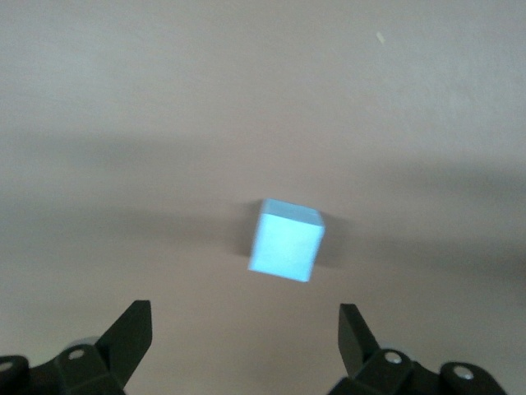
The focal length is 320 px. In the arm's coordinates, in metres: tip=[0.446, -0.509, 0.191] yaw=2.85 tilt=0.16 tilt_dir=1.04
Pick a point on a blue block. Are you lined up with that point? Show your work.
Blue block: at (289, 232)
Spot straight below the gripper: (259, 233)
Gap right in the picture ~ 0.028 m
Gap up in the picture ~ 0.002 m
Picture right, in the arm's axes = (cos(yaw), sin(yaw)) = (cos(2.85), sin(2.85)) = (-0.958, 0.287)
Picture up, in the arm's axes = (-sin(yaw), cos(yaw)) = (-0.287, -0.958)
Move = gap right * picture right + gap up * picture up = 0.028 * (-0.958, 0.287) + 0.002 * (-0.287, -0.958) = (-0.027, 0.006) m
Target = tip + move = (0.446, -0.509) + (-0.027, 0.006) = (0.419, -0.503) m
Length of the move = sqrt((-0.027)**2 + 0.006**2) = 0.028 m
Lined up (within 0.02 m)? 0.028 >= 0.02, so no
